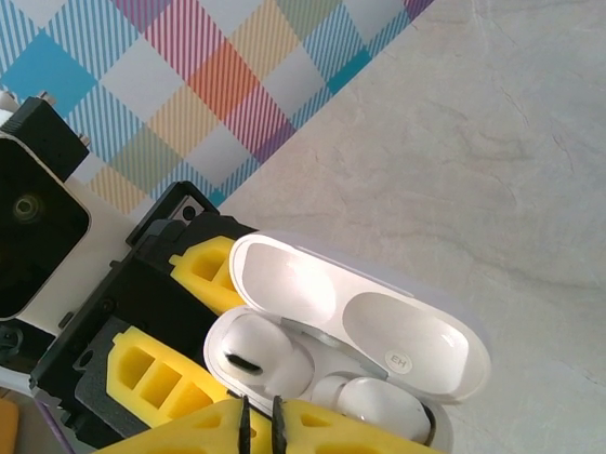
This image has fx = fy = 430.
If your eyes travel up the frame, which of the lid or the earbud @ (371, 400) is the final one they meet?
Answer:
the lid
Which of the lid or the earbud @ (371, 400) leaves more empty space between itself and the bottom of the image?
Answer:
the lid
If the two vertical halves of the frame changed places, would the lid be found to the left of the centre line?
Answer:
yes
